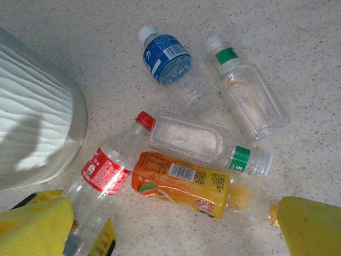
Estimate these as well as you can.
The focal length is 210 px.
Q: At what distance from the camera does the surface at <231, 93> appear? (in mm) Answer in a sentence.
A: From where the picture was taken, the surface at <231, 93> is about 278 millimetres away.
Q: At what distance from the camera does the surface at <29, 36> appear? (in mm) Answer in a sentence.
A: From where the picture was taken, the surface at <29, 36> is about 435 millimetres away.
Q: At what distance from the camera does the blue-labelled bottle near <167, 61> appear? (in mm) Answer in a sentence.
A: From where the picture was taken, the blue-labelled bottle near <167, 61> is about 293 millimetres away.
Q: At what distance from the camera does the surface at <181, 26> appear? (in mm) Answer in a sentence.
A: From where the picture was taken, the surface at <181, 26> is about 368 millimetres away.
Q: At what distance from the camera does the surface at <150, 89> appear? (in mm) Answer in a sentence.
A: From where the picture was taken, the surface at <150, 89> is about 359 millimetres away.
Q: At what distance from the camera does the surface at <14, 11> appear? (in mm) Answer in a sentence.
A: From where the picture was taken, the surface at <14, 11> is about 456 millimetres away.
